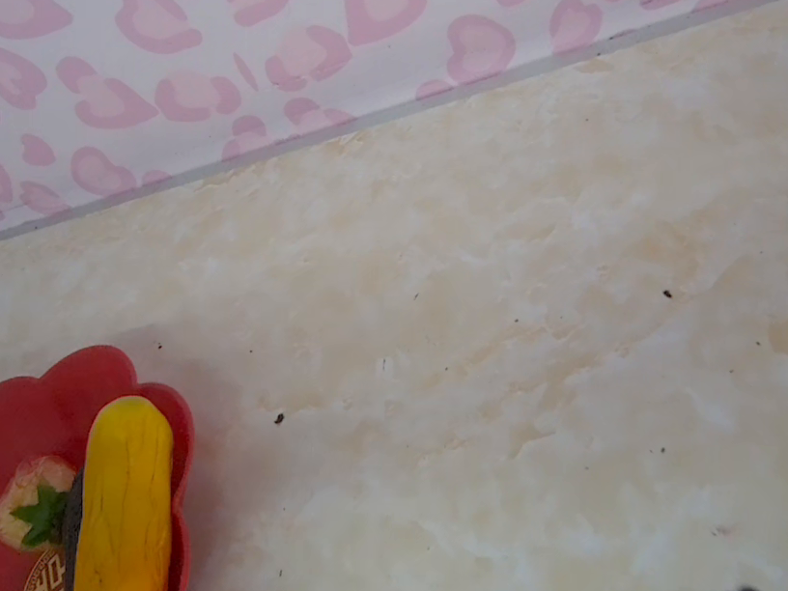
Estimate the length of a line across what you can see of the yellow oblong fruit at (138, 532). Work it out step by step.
True size ≈ 4.5 cm
Endpoints: (80, 527), (171, 536)
Size in pixels = √((171 − 80)² + (536 − 527)²) = 91 px
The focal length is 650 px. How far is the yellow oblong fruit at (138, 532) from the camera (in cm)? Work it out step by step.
Depth = focal length × true size / size in pixels = 650 × 4.5 / 91 = 32.1 cm
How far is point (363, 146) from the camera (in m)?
0.531
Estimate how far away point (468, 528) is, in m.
0.335
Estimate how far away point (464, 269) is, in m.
0.428
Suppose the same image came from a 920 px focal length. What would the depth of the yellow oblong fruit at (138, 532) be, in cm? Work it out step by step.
Depth = focal length × true size / size in pixels = 920 × 4.5 / 91 = 45.5 cm
